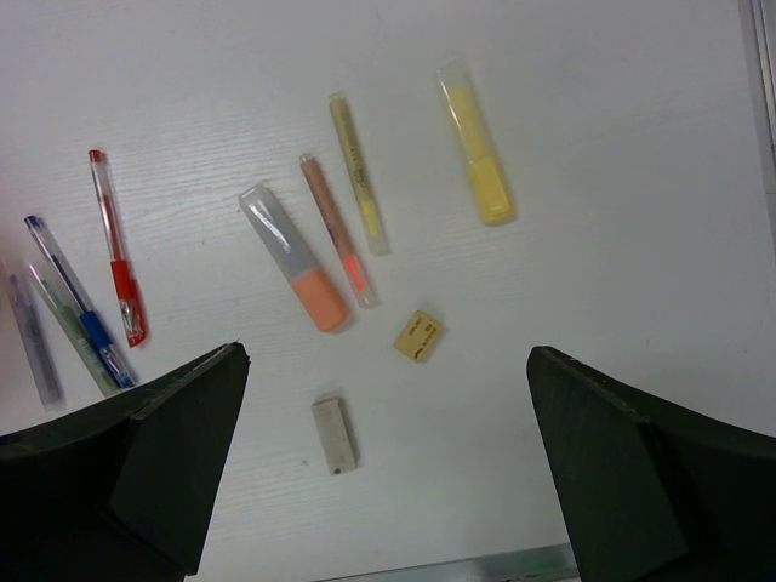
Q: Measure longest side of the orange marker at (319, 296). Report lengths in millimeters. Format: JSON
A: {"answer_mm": 119}
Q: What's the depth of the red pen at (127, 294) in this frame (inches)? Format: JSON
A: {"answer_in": 13.9}
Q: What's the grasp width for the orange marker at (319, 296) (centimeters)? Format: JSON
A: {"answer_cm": 2.6}
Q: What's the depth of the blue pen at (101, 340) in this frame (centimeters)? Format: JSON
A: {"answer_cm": 35.2}
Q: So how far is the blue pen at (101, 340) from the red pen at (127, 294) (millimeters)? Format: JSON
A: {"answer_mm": 40}
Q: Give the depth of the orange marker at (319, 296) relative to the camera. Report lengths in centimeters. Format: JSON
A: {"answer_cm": 34.2}
